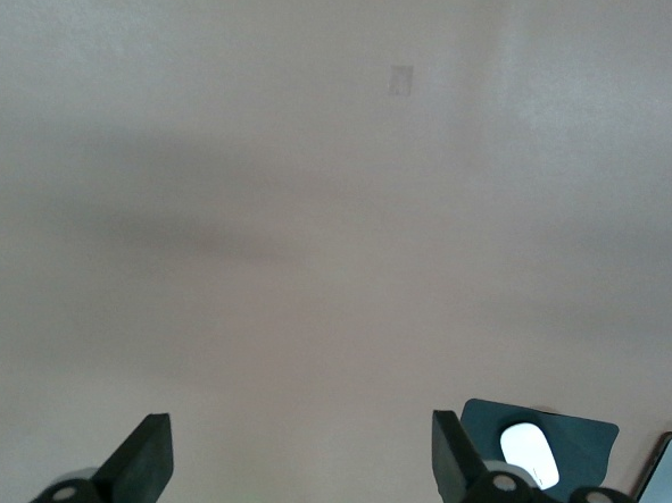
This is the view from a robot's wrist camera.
est. distance the white mouse at (530, 451) to point (577, 291): 218 mm
the white mouse at (530, 451) camera distance: 562 mm
range offset point (141, 396) behind point (367, 70): 124 mm
point (384, 310) to point (367, 70) straight line: 269 mm
camera-to-point (384, 310) distance: 530 mm
point (58, 461) observed depth: 614 mm
depth at point (388, 438): 584 mm
